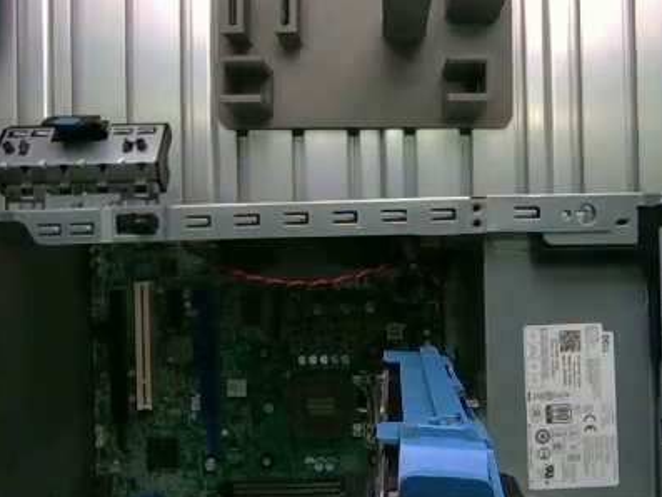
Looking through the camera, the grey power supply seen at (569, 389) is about 30.2 centimeters away.
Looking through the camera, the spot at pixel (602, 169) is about 45.5 centimeters away.
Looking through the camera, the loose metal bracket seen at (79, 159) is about 35.0 centimeters away.
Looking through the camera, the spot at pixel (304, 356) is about 44.9 centimeters away.
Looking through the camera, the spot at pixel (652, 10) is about 45.2 centimeters away.
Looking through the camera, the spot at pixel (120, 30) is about 49.0 centimeters away.
